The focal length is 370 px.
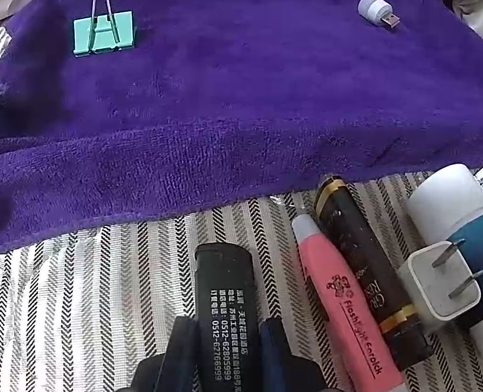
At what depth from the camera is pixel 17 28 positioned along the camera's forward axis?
0.681 ft

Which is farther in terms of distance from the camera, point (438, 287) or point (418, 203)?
point (418, 203)

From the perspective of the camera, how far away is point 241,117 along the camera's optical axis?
0.602ft

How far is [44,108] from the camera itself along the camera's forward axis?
17.3 cm

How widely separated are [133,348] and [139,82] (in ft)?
0.482

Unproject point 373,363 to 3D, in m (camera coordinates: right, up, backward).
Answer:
(0.045, -0.054, -0.106)

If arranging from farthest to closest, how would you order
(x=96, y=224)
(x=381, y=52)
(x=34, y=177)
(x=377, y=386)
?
1. (x=381, y=52)
2. (x=96, y=224)
3. (x=34, y=177)
4. (x=377, y=386)

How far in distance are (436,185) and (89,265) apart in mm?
145

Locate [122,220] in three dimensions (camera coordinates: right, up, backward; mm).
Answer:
(-49, -10, -145)

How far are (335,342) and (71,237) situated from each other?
0.114m

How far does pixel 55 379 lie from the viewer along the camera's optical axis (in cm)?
10.6

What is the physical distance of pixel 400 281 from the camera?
4.51 inches

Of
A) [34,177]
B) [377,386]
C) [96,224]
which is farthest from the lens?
[96,224]

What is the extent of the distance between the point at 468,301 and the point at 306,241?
0.065m

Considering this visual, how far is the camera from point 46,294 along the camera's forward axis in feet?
0.414

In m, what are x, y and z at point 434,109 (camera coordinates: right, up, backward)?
(0.122, 0.058, -0.204)

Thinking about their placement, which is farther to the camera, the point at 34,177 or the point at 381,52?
the point at 381,52

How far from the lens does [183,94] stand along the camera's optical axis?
0.193 metres

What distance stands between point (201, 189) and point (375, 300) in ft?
0.256

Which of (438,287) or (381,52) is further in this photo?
(381,52)

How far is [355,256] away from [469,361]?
0.070m

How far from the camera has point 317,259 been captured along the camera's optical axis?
0.129 metres

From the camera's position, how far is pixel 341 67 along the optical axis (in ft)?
0.725
